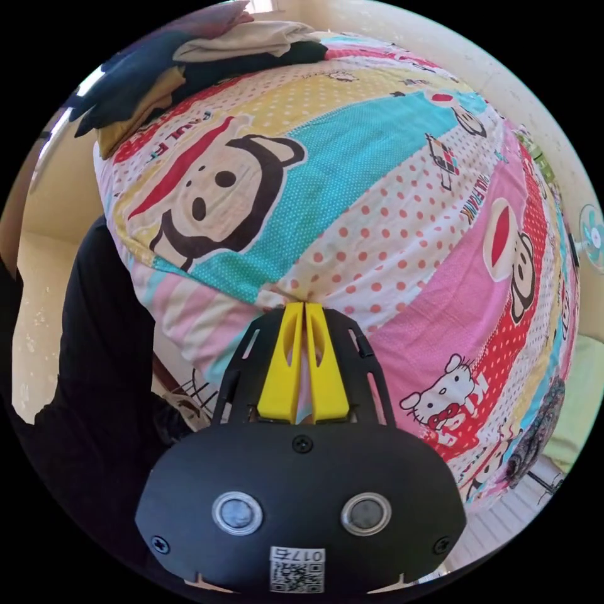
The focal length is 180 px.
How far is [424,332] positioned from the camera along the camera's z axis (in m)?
0.14

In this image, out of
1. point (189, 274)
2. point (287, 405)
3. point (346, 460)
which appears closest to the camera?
point (346, 460)

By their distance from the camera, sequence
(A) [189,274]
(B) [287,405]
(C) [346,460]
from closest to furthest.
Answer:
(C) [346,460], (B) [287,405], (A) [189,274]

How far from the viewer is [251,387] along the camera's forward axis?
0.07 metres

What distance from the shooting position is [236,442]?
43 mm

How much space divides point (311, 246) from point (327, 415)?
11.3 cm

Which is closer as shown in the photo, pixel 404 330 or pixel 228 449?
pixel 228 449

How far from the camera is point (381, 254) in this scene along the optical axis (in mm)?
134

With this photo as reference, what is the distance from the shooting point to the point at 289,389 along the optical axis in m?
0.07

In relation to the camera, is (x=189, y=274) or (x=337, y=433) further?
(x=189, y=274)

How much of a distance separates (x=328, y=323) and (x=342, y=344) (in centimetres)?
1.8

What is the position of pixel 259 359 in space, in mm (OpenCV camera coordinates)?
(-20, 24, 78)

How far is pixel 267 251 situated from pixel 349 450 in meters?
0.13

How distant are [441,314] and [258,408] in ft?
0.57

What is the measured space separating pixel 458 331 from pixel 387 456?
0.576ft

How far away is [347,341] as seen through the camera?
0.283ft

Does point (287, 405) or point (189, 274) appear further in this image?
point (189, 274)

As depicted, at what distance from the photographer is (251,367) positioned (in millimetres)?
74

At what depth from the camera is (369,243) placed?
0.13 metres

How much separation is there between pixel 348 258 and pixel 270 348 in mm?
93

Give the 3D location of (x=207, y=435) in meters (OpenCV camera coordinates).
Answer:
(-0.032, 0.042, 0.044)

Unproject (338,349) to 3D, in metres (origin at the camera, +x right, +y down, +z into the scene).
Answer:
(0.017, 0.021, 0.083)

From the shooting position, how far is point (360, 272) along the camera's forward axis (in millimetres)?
137
